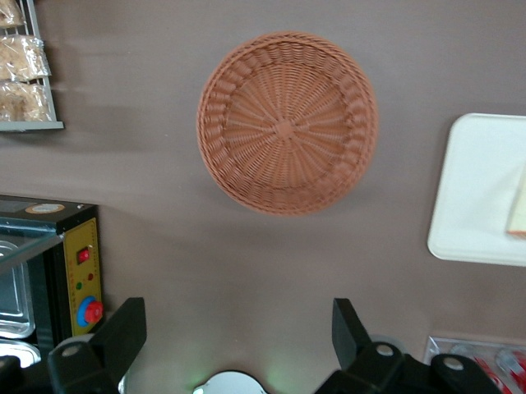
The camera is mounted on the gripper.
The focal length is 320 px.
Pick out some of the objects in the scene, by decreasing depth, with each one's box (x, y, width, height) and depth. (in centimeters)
1. plastic-wrapped bread: [0, 82, 52, 39], 57.4 cm
2. brown wicker basket: [197, 31, 181, 185], 56.1 cm
3. gray metal rack: [0, 0, 64, 132], 56.0 cm
4. black toaster oven: [0, 195, 104, 170], 55.7 cm
5. white cutting board: [427, 113, 99, 153], 55.5 cm
6. plastic-wrapped bread: [0, 34, 50, 47], 55.4 cm

